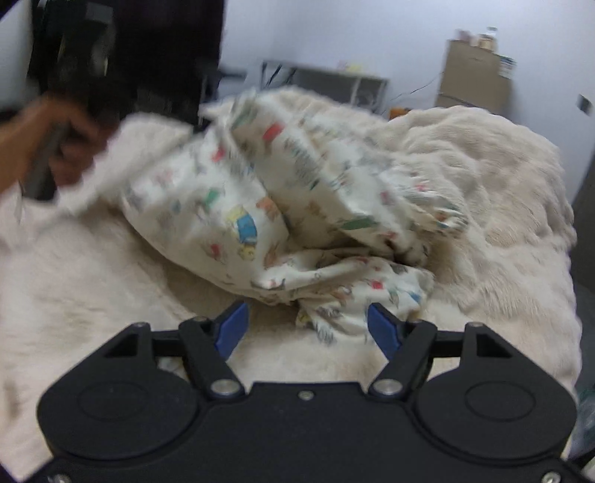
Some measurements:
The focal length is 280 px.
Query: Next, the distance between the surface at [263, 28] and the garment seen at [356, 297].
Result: 2.86 m
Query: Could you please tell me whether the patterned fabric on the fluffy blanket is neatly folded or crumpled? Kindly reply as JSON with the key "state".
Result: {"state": "crumpled"}
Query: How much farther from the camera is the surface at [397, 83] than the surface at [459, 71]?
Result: 0.58 m
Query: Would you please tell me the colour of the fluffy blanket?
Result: The fluffy blanket is cream.
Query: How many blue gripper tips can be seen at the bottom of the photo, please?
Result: There are two blue gripper tips.
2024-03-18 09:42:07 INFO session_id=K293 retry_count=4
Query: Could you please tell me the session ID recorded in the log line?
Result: The session ID is K293.
